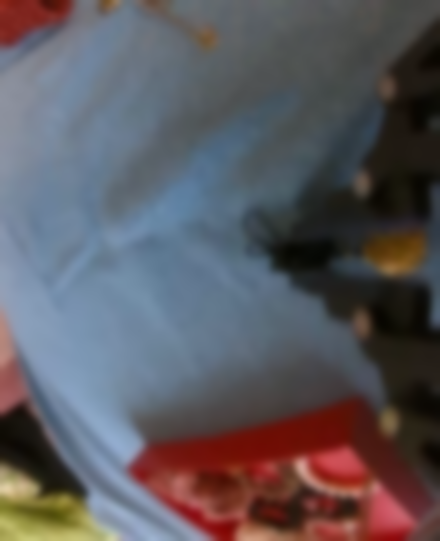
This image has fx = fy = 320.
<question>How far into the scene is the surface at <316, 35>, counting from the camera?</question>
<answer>89 mm</answer>
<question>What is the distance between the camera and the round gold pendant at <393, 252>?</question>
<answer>108 mm</answer>
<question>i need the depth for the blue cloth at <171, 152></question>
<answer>136 mm</answer>
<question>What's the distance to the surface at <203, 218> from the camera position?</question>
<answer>145 mm</answer>
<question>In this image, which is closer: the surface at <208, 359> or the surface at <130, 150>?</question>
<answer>the surface at <130, 150></answer>
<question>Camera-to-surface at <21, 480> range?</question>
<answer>394 mm</answer>
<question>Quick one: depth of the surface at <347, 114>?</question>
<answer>97 mm</answer>
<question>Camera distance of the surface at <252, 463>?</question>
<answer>158 mm</answer>
